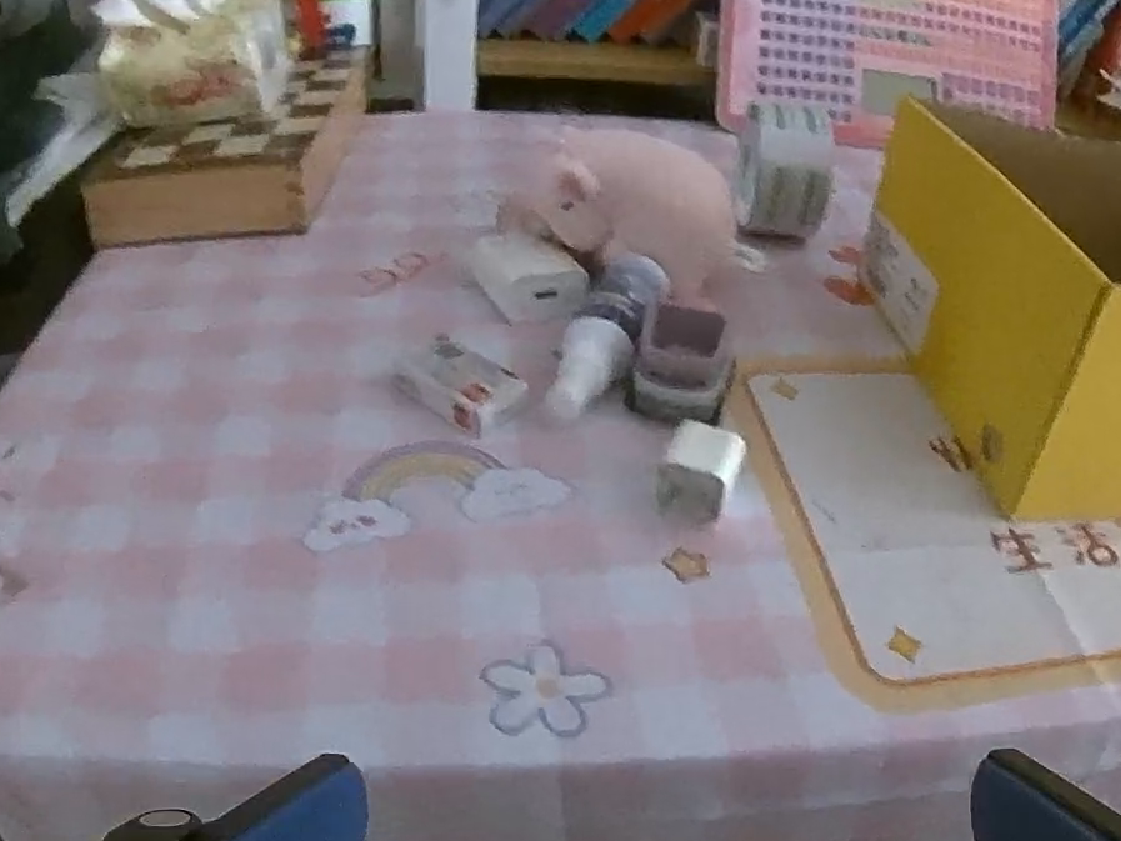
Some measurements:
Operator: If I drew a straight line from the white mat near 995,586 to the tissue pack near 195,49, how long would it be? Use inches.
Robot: Approx. 22 in
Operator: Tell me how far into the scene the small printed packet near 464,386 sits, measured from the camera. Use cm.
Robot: Approx. 39 cm
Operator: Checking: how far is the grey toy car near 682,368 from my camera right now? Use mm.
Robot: Approx. 385 mm
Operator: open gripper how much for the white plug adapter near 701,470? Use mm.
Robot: Approx. 29 mm
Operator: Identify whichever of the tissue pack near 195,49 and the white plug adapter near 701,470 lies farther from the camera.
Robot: The tissue pack
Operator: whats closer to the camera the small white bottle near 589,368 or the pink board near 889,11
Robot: The small white bottle
